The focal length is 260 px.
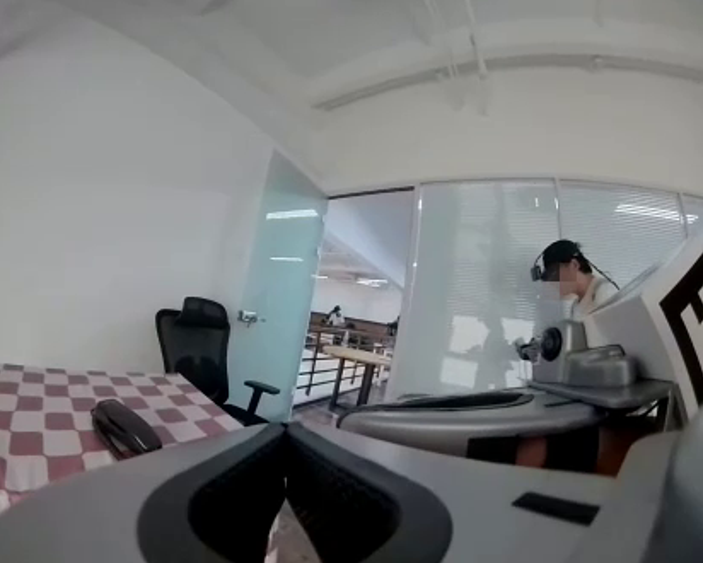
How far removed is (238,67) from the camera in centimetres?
175.7

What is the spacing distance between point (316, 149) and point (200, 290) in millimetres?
2123

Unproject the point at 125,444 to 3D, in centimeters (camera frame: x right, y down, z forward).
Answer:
(-40.6, 31.3, 30.8)

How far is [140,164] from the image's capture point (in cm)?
105.3

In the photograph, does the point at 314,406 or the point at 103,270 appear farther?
the point at 314,406

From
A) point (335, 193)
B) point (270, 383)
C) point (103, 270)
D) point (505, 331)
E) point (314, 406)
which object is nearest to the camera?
point (103, 270)

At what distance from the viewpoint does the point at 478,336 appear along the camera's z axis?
1.902 meters

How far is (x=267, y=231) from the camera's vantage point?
1.932 metres

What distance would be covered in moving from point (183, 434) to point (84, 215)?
1204 millimetres

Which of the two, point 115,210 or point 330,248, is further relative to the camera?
point 330,248

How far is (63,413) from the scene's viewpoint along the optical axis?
0.975 ft

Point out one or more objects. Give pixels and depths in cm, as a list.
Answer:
- telephone (123, 429): 31.7 cm

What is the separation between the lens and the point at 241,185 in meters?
1.704

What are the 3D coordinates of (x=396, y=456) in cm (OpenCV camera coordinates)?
(1.7, 5.5, 7.4)

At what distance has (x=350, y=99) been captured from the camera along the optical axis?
259.6 centimetres

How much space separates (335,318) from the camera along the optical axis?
3409 millimetres

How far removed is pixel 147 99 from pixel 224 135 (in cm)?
57.8

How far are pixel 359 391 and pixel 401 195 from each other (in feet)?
8.099
